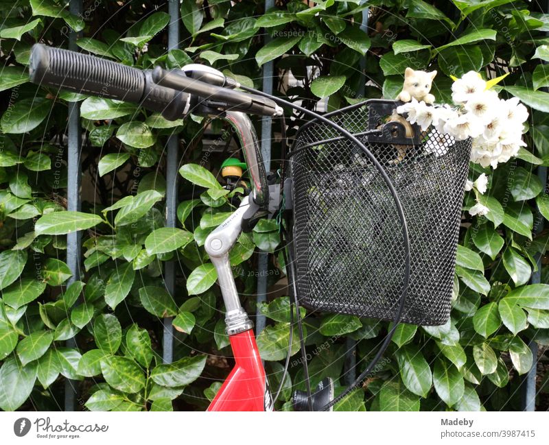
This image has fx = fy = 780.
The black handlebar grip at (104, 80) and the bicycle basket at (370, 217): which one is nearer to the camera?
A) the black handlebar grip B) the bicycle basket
A)
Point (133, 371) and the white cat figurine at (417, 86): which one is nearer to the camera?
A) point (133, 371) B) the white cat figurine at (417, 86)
B)
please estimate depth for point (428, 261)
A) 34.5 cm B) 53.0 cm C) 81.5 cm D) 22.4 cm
C)
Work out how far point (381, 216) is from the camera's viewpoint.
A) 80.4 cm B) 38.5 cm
A)
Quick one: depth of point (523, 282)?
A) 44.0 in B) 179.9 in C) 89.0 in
A)
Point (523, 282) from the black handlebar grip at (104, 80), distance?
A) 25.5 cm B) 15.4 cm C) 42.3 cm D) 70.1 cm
D)
